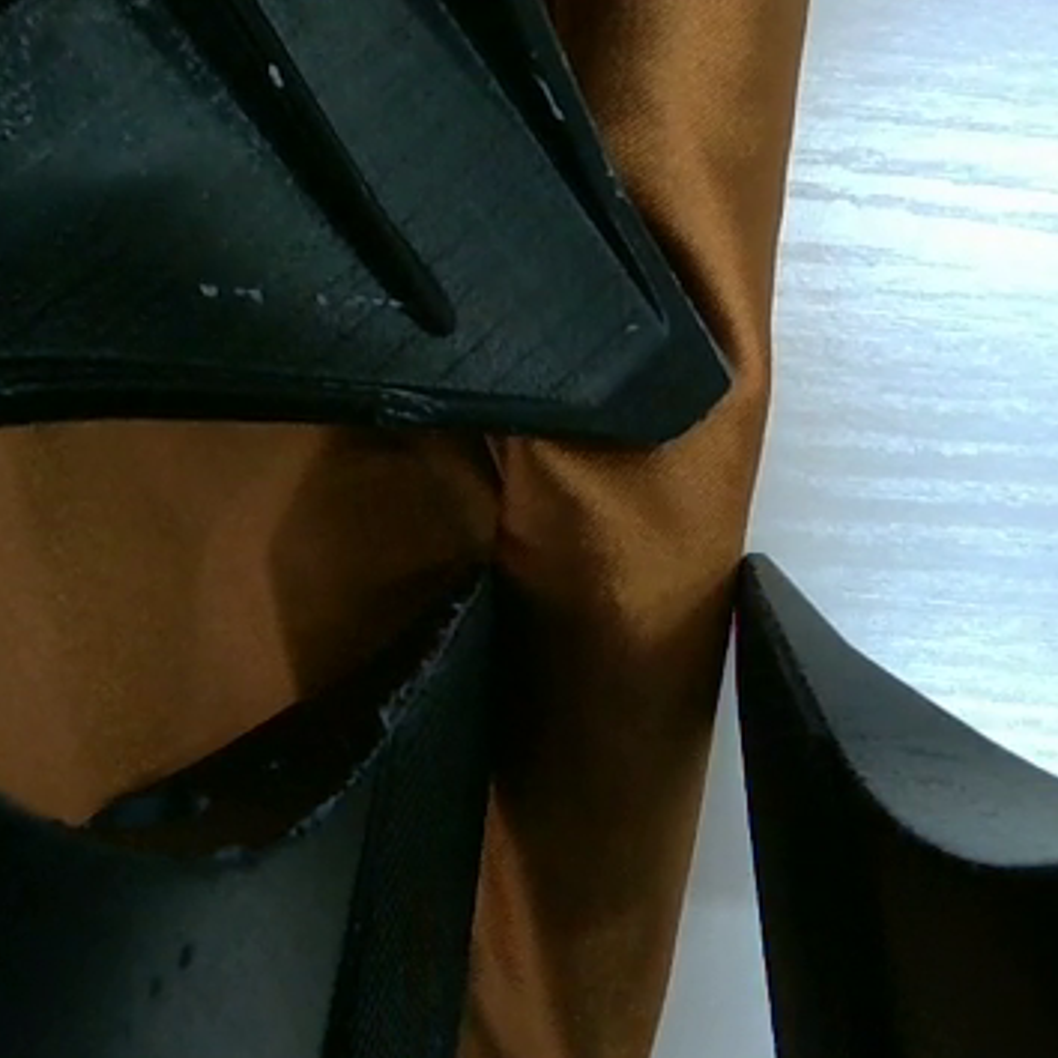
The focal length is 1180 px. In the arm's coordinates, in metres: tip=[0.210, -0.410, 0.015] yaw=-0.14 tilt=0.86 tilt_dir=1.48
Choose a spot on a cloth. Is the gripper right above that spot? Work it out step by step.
Cloth: at (49, 614)
Going straight down, the gripper lands at: (607, 585)
Gap right in the picture ≈ -0.076 m
Gap up in the picture ≈ -0.005 m
Picture right, in the arm's axes = (cos(yaw), sin(yaw)) = (cos(-0.14), sin(-0.14)) = (0.990, -0.140)
Picture up, in the arm's axes = (-sin(yaw), cos(yaw)) = (0.140, 0.990)
Move = gap right × picture right + gap up × picture up = -0.076 × (0.990, -0.140) + (-0.005) × (0.140, 0.990) = (-0.076, 0.006) m
Goal = tip + move = (0.210, -0.410) + (-0.076, 0.006) = (0.134, -0.404) m
Distance to move = √((-0.076)² + 0.006²) = 0.076 m
Lined up (within 0.02 m)? 0.076 ≥ 0.02, so no
